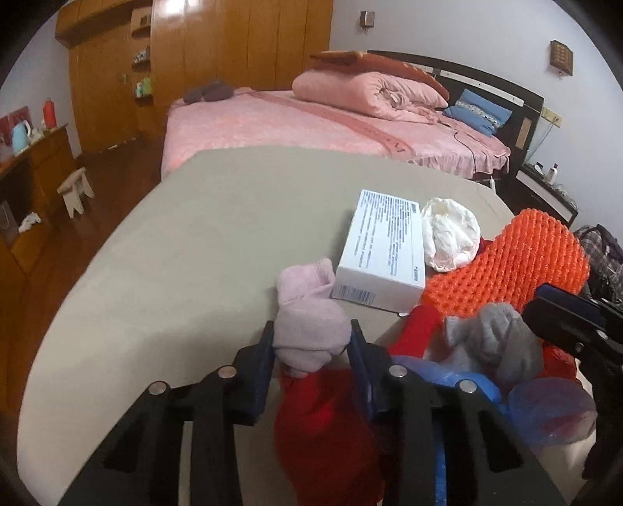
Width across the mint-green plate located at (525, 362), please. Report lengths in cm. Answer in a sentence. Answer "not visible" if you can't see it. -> not visible
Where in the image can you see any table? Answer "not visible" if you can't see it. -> (195, 241)
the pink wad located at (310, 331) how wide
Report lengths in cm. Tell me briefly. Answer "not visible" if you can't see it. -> About 3.4cm across.
